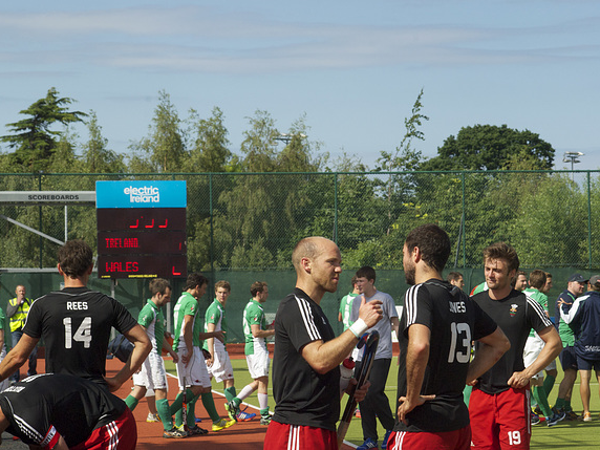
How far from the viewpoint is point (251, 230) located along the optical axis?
24217 millimetres

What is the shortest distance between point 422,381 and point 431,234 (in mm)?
838

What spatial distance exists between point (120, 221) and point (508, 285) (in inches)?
573

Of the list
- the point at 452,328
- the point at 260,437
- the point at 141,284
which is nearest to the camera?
the point at 452,328

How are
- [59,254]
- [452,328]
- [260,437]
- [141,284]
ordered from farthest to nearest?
[141,284]
[260,437]
[59,254]
[452,328]

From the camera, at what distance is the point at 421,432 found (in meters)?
4.64

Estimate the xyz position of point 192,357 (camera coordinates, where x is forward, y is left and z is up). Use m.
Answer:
(10.65, 1.40, -1.72)

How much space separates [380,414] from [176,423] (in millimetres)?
2850

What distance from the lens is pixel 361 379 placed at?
4.73 meters

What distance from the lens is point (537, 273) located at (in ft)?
37.3

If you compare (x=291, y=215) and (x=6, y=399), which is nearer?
(x=6, y=399)

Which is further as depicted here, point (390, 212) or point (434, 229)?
point (390, 212)

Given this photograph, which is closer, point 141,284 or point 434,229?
point 434,229

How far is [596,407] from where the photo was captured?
12.7 m

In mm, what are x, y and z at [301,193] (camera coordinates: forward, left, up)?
(24219, -47, 931)

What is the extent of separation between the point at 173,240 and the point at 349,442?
35.7 ft

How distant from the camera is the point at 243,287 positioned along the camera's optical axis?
2330 cm

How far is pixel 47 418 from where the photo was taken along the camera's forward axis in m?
4.76

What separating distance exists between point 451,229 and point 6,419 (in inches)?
794

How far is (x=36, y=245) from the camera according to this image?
27549mm

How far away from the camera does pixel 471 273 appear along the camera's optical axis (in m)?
23.4

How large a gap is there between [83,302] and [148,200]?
48.0 feet

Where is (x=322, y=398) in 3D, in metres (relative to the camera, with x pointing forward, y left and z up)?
(4.42, -0.12, -0.93)
